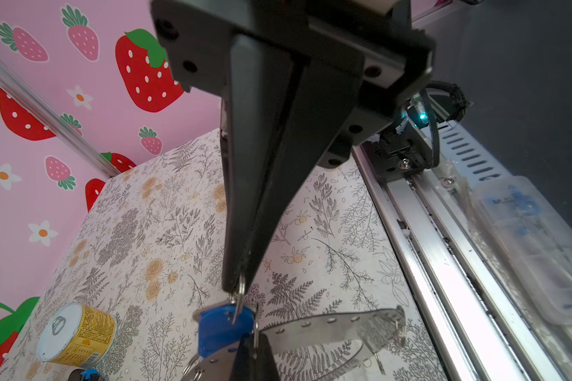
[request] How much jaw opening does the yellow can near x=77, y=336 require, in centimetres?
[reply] 9.6
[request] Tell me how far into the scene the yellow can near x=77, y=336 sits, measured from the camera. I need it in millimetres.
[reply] 311
